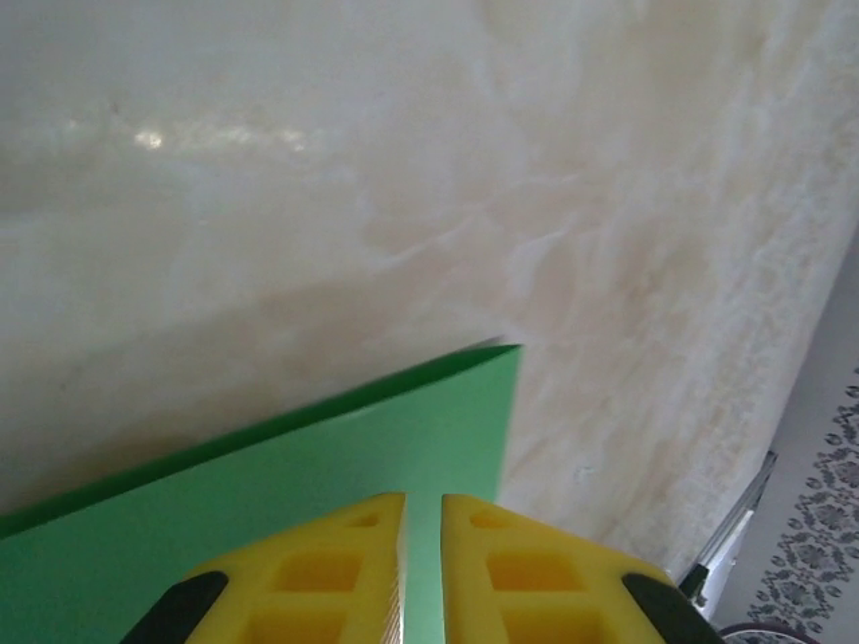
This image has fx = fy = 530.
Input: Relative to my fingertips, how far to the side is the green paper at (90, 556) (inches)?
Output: left 1.7 inches
